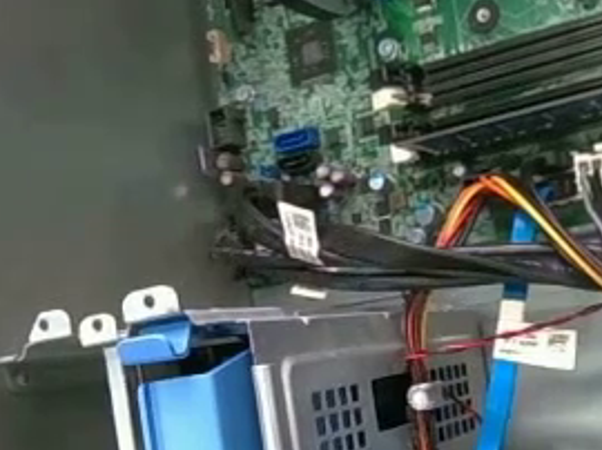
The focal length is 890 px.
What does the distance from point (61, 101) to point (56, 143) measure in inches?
0.60

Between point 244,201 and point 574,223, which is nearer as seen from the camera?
point 574,223

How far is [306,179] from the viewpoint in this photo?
35.7 centimetres

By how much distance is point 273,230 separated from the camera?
0.951 ft

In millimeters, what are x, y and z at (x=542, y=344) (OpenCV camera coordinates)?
(73, 36, 259)

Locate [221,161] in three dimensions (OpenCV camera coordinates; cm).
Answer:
(-3.1, -2.4, 37.0)

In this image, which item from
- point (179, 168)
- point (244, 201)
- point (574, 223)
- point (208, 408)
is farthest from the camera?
point (179, 168)

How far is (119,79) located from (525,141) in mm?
144

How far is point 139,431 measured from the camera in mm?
222

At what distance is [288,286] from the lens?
369 mm

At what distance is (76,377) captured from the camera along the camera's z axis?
28.2 centimetres

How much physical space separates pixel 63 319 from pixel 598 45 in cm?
18.8

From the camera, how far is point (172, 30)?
1.213ft

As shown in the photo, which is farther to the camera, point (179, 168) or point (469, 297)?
point (179, 168)

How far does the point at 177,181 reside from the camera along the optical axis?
348 millimetres

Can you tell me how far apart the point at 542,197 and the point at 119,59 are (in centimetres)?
15.8

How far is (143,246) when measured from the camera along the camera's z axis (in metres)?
0.323

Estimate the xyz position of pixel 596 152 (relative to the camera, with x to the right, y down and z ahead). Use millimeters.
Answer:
(93, -23, 277)

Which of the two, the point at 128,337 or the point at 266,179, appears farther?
the point at 266,179

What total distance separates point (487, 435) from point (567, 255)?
6.0 cm

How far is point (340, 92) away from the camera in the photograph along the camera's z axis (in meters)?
0.353

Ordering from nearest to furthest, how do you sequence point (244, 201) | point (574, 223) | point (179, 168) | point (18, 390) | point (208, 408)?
point (208, 408) → point (18, 390) → point (574, 223) → point (244, 201) → point (179, 168)

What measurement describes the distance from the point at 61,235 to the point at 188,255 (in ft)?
0.222
